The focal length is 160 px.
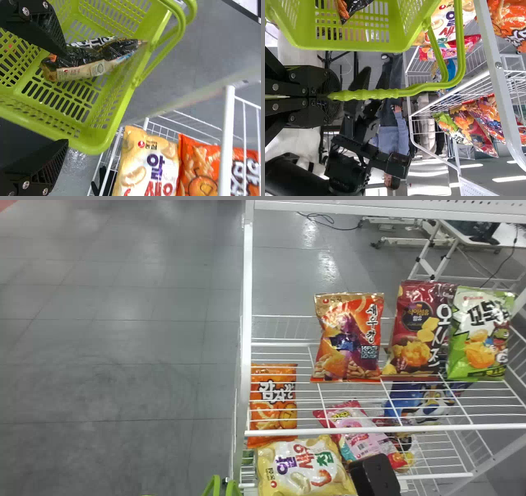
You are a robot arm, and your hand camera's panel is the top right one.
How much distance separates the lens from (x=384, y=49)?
356 mm

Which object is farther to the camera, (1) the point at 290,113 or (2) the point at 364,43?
(2) the point at 364,43

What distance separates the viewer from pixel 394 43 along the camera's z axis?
364 millimetres

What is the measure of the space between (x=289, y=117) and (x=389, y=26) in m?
0.310

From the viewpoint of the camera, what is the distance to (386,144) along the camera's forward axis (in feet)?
5.207

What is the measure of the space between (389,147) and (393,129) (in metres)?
0.173

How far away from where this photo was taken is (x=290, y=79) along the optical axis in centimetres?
13.3

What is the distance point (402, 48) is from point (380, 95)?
204 mm

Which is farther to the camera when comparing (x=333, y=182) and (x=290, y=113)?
(x=333, y=182)

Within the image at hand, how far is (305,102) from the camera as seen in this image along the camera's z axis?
5.70 inches

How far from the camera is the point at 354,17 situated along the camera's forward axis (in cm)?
36.1

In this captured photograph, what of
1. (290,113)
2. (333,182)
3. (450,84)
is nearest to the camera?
(290,113)

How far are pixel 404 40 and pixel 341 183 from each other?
30.7 cm

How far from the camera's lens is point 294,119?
140 millimetres

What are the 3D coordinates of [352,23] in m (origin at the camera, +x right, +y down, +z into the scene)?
(-0.098, -0.166, 0.364)

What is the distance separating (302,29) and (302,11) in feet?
0.111

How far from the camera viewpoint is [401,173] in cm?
29.4

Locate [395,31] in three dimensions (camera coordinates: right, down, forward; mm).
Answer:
(1, -149, 367)

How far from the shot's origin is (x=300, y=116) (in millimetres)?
144

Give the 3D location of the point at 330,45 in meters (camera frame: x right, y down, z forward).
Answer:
(-0.136, -0.107, 0.333)

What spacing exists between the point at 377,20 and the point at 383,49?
8.2 centimetres

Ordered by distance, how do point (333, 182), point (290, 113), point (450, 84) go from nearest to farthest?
point (290, 113) < point (450, 84) < point (333, 182)

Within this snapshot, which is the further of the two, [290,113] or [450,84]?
[450,84]
